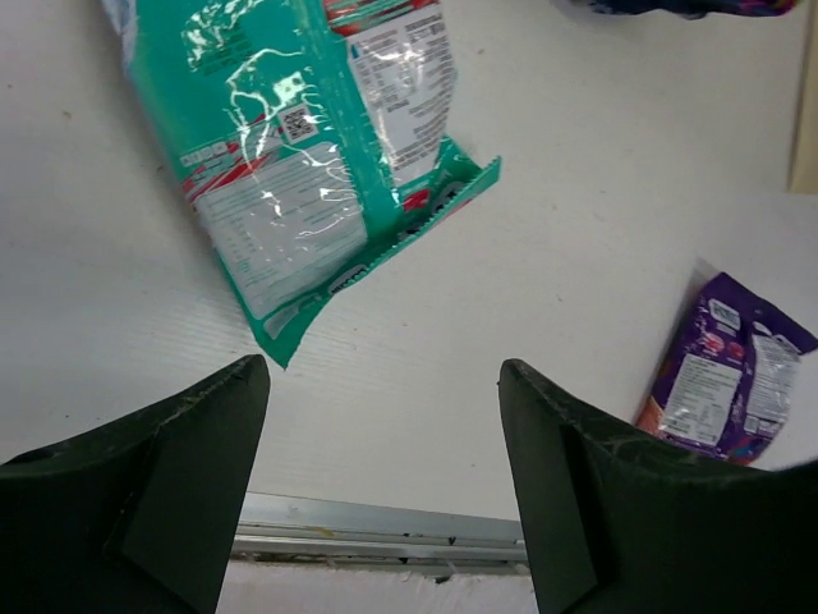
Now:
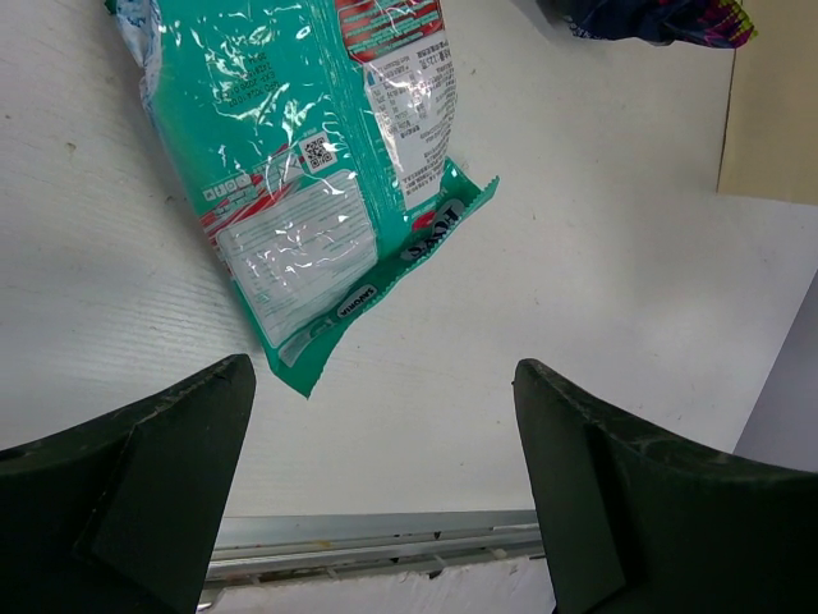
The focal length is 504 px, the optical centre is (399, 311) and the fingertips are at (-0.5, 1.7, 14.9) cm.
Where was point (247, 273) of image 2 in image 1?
[226, 240]
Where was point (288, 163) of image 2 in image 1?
[266, 133]
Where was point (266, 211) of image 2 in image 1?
[243, 180]
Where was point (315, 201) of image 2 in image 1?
[294, 172]
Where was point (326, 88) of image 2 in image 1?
[306, 60]
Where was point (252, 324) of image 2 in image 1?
[234, 293]
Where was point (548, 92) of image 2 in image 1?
[570, 74]
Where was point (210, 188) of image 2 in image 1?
[186, 154]
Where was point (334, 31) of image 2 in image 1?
[314, 3]
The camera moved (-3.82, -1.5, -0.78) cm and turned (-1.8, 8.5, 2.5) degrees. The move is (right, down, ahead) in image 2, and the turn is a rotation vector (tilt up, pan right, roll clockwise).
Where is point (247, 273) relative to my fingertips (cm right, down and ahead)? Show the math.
In image 1: (226, 240)
Lens distortion: small
Without the rotation = (226, 240) rotated by (1.8, -8.5, -2.5) degrees = (133, 228)
Disparity in x = 133 − 247 = -114 px
Pixels from centre = 133 − 399 = -266 px
Depth = (focal length × move right − pixels from centre × move ahead) ÷ disparity = (504 × (-3.82) − (-266) × (-0.78)) ÷ (-114) = (-1925.28 − 207.48) ÷ (-114) = -2132.76 ÷ (-114) = 18.7 cm
Right of the camera = (x − centre x) × depth ÷ focal length = (247 − 399) × 18.7 ÷ 504 = -5.6 cm
Down from the camera = (y − centre y) × depth ÷ focal length = (273 − 311) × 18.7 ÷ 504 = -1.4 cm
Offset = (right, down, depth) − fingertips = (-5.6, -1.4, 18.7) − (-0.5, 1.7, 14.9) = (-5.1, -3.1, 3.8) cm
Between the fingers? no
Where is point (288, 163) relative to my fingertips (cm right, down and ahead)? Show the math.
In image 1: (266, 133)
Lens distortion: small
Without the rotation = (266, 133) rotated by (1.8, -8.5, -2.5) degrees = (171, 113)
Disparity in x = 171 − 288 = -117 px
Pixels from centre = 171 − 399 = -228 px
Depth = (focal length × move right − pixels from centre × move ahead) ÷ disparity = (504 × (-3.82) − (-228) × (-0.78)) ÷ (-117) = (-1925.28 − 177.84) ÷ (-117) = -2103.12 ÷ (-117) = 18.0 cm
Right of the camera = (x − centre x) × depth ÷ focal length = (288 − 399) × 18.0 ÷ 504 = -4.0 cm
Down from the camera = (y − centre y) × depth ÷ focal length = (163 − 311) × 18.0 ÷ 504 = -5.3 cm
Offset = (right, down, depth) − fingertips = (-4.0, -5.3, 18.0) − (-0.5, 1.7, 14.9) = (-3.5, -7.0, 3.1) cm
Between the fingers? no
